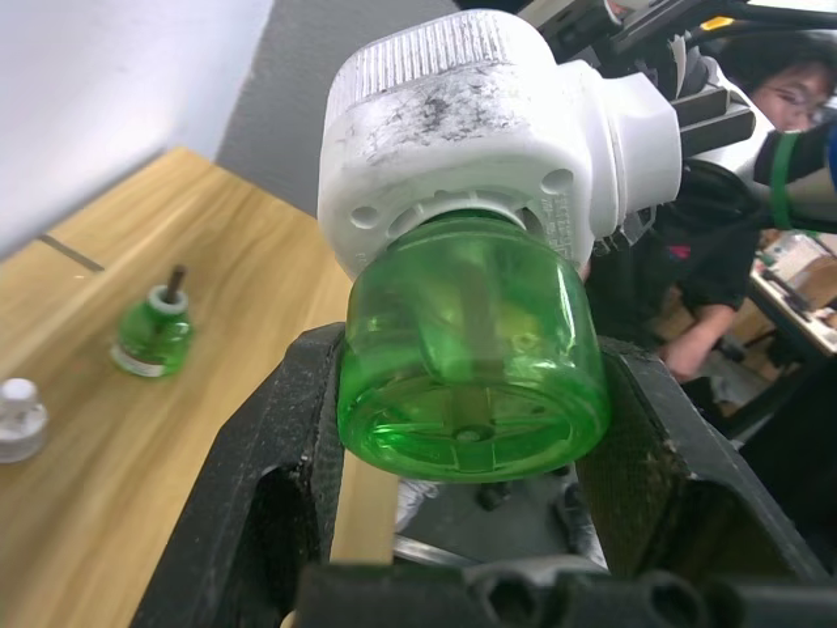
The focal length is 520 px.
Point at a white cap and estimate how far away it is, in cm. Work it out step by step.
Location: (15, 416)
Endpoints: (24, 378), (24, 459)
Apparent size = 459 − 378 = 81 px
Actual size ≈ 4.0 cm
Depth = focal length × actual size / apparent size = 520 × 4.0 / 81 = 25.7 cm
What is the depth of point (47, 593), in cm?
21.3
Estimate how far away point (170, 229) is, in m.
0.446
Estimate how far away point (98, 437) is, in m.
0.277
